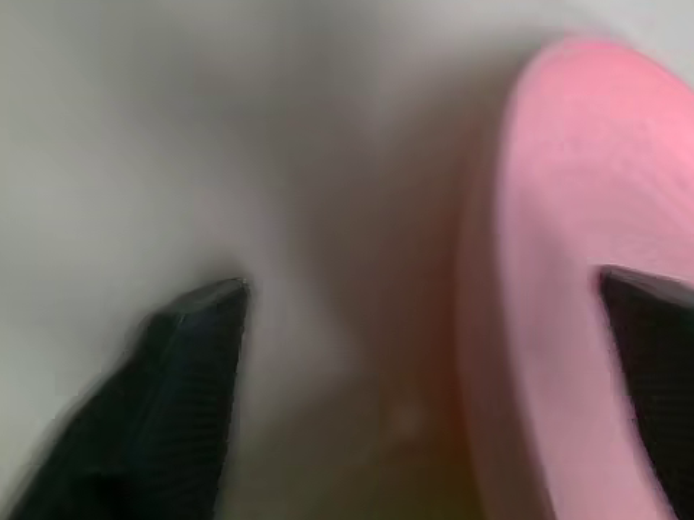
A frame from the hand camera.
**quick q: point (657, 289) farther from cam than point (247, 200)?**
no

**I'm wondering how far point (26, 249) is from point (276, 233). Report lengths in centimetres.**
4.2

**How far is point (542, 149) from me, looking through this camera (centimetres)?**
14.4

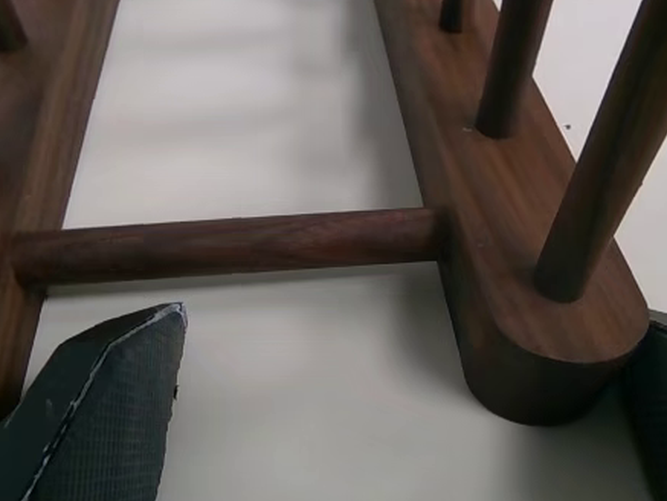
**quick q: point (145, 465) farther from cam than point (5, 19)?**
no

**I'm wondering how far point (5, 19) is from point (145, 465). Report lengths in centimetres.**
10.3

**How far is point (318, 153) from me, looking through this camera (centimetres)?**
13.5

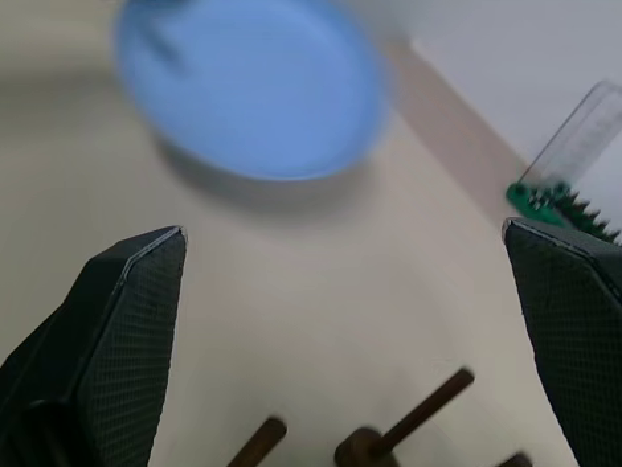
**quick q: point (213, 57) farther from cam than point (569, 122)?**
no

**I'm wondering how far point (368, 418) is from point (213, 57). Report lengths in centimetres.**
27.0

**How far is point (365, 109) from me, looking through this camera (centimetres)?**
40.0

